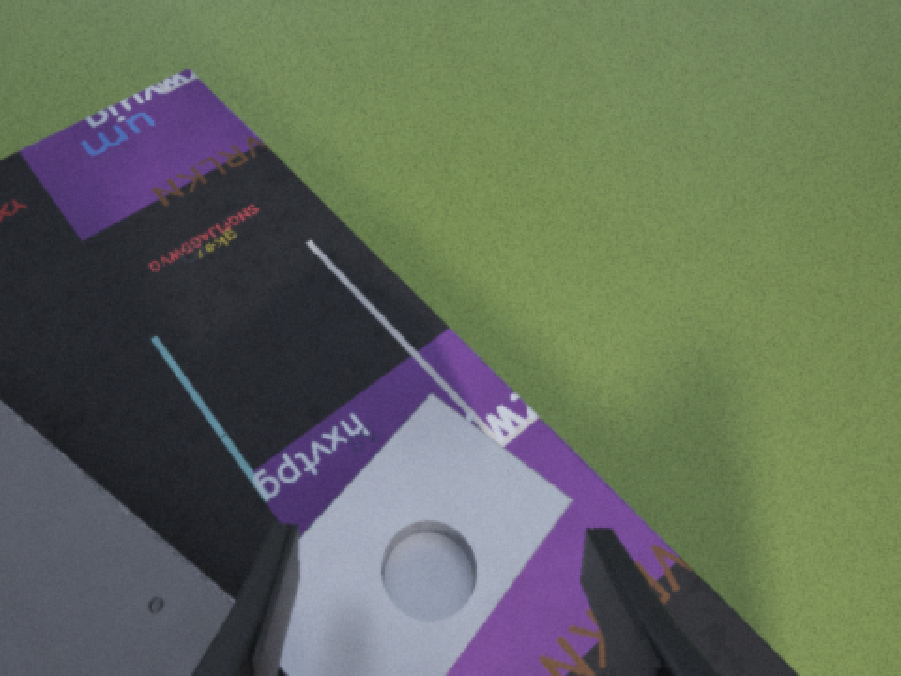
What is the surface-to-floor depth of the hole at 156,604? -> 3 mm
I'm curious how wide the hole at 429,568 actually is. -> 32 mm
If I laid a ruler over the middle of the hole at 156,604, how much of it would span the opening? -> 6 mm
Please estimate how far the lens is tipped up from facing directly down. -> 30°
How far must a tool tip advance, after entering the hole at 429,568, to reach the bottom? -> 17 mm
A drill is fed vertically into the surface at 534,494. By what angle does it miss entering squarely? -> 0°
